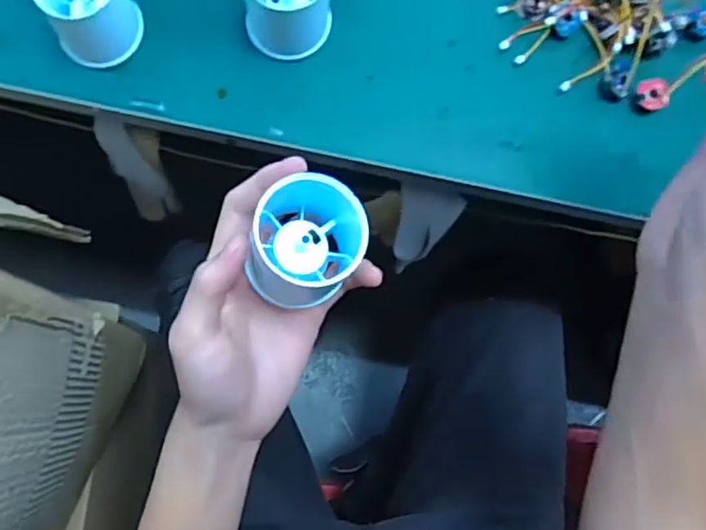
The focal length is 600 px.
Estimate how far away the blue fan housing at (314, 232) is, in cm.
29.3
